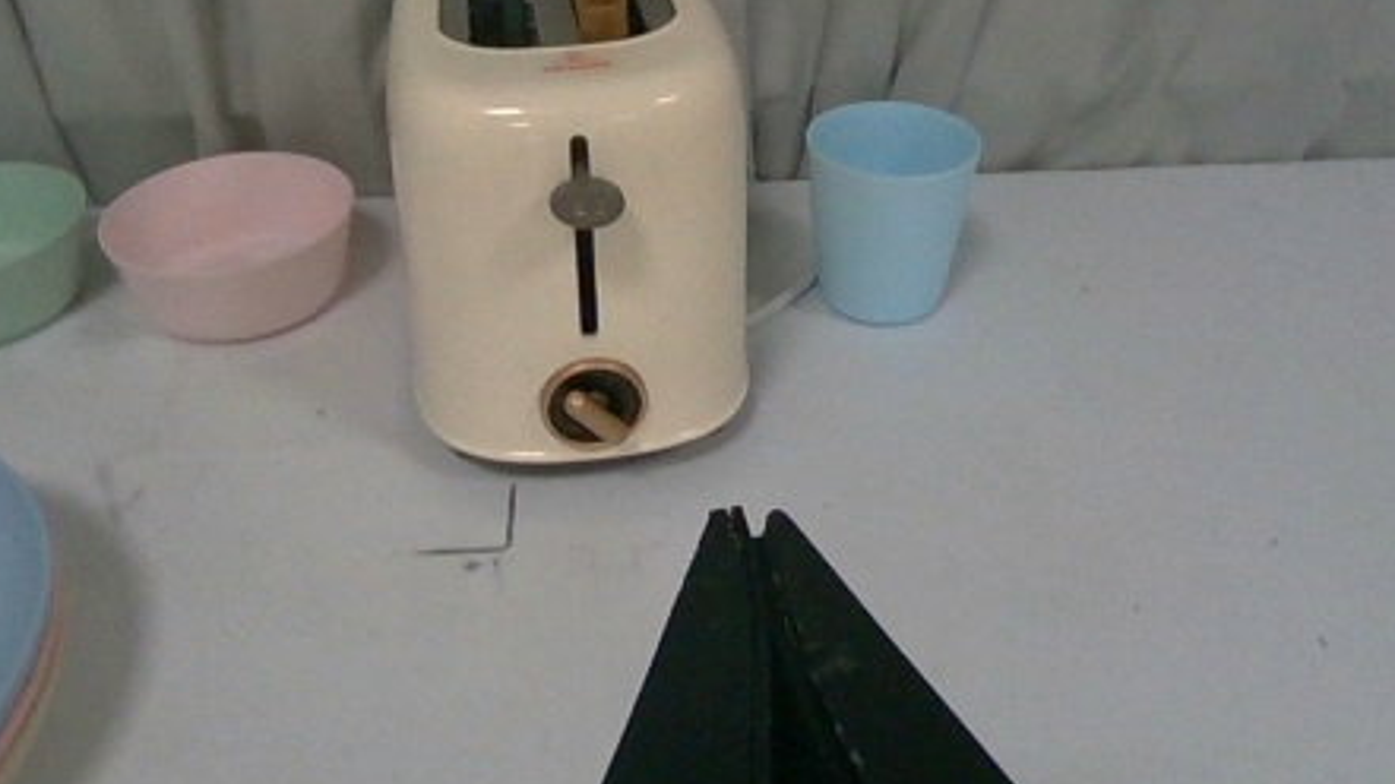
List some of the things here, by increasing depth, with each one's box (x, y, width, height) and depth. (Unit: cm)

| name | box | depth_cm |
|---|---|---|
| light blue cup | [807, 101, 174, 225] | 52.8 |
| pink bowl | [98, 152, 256, 189] | 63.6 |

